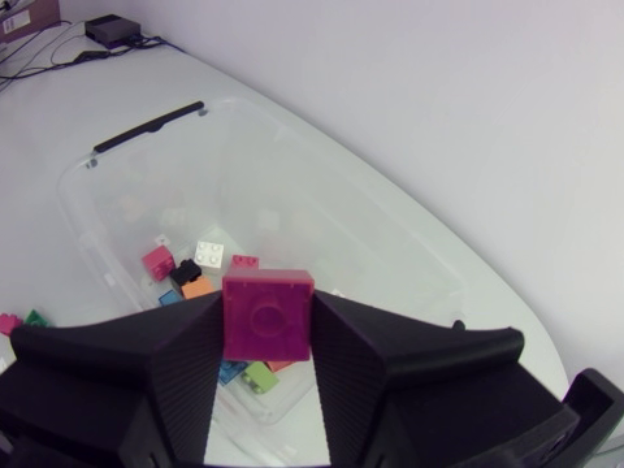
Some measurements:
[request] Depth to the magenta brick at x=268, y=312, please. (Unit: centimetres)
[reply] Looks like 9.3 cm.
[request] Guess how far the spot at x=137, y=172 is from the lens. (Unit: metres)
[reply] The depth is 0.210 m.
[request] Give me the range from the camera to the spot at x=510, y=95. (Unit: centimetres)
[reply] About 33.5 cm.
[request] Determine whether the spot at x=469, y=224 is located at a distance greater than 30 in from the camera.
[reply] No
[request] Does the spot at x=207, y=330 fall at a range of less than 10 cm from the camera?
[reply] Yes
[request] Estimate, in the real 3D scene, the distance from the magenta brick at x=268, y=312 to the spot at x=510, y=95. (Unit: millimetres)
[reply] My estimate is 459 mm.
